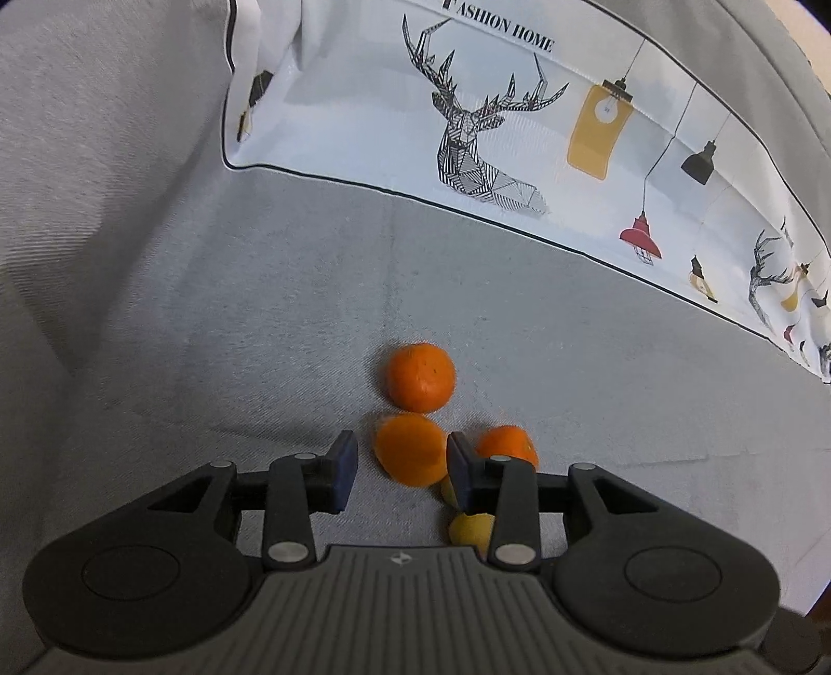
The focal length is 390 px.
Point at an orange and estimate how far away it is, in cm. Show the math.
Position in the image: (419, 371)
Endpoints: (386, 378), (455, 378)
Apparent span = 455 − 386 = 69 px
Real span ≈ 3.9 cm
Distance = focal length × real span ÷ apparent span = 390 × 3.9 ÷ 69 = 22.0 cm
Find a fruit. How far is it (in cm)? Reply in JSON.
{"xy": [512, 441], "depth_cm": 20.7}
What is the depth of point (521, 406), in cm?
25.3
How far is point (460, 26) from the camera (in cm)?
28.1
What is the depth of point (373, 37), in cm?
27.6
